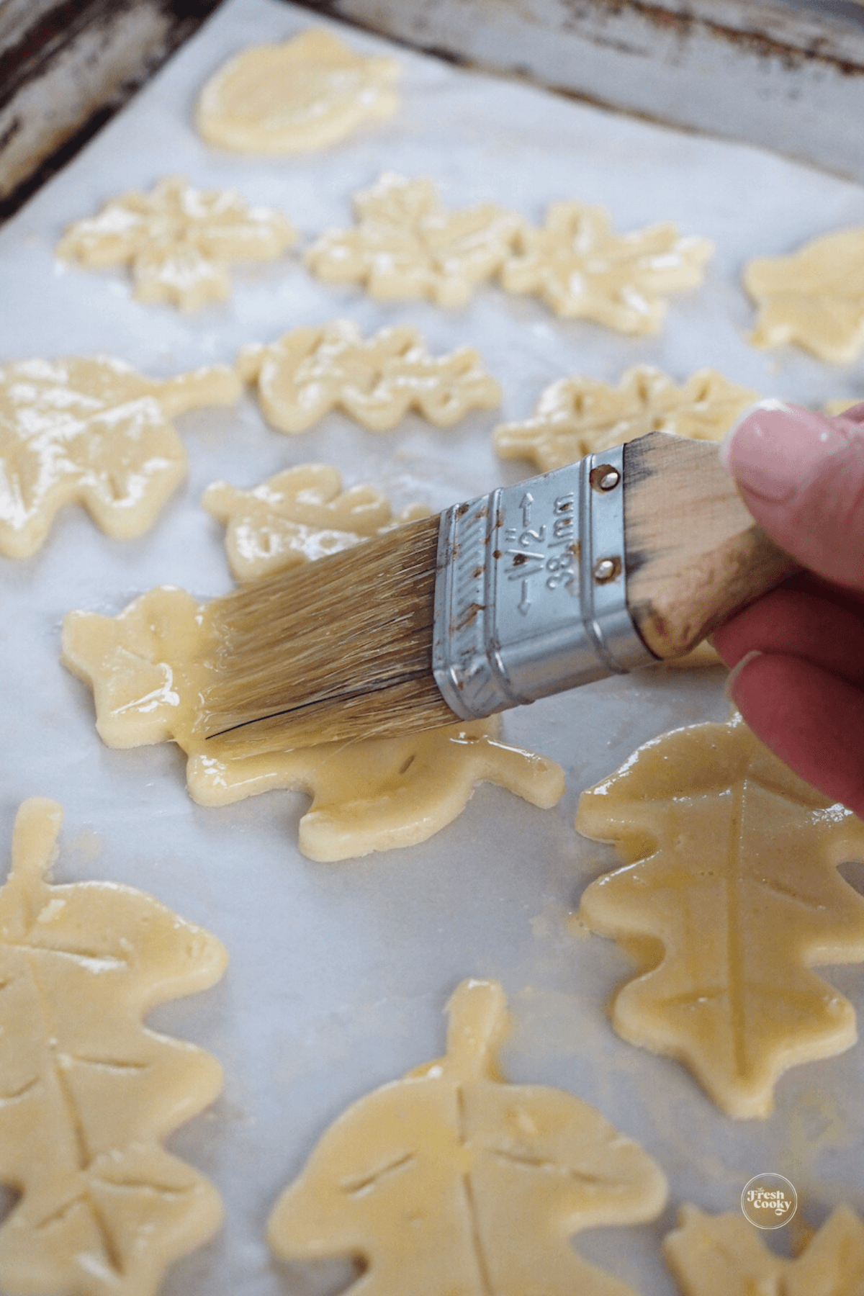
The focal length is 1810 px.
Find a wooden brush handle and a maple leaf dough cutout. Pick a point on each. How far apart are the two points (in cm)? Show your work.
Wooden brush handle: pixel (690, 543), depth: about 25.0 cm
Maple leaf dough cutout: pixel (330, 772), depth: about 28.3 cm
Gap across the image: about 6.2 cm
Depth gap = 28.3 - 25.0 = 3.3 cm
Distance = sqrt(gap across the image^2 + depth gap^2) = sqrt(6.2^2 + 3.3^2) = 7.0 cm
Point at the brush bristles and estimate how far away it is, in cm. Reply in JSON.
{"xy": [328, 649], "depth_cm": 27.5}
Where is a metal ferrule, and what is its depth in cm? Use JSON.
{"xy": [534, 589], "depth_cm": 25.7}
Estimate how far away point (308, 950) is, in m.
0.268
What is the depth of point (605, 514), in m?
0.258
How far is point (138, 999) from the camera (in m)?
0.257
